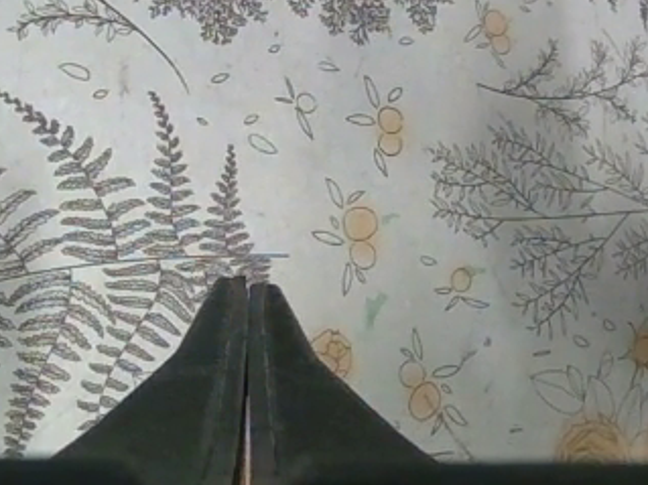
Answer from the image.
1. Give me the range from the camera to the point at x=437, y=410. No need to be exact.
The point at x=437, y=410 has a depth from the camera of 287 millimetres.
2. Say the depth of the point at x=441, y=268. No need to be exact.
Judging by eye, the point at x=441, y=268 is 293 millimetres from the camera.
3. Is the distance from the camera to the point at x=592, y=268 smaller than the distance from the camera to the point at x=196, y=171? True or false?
false
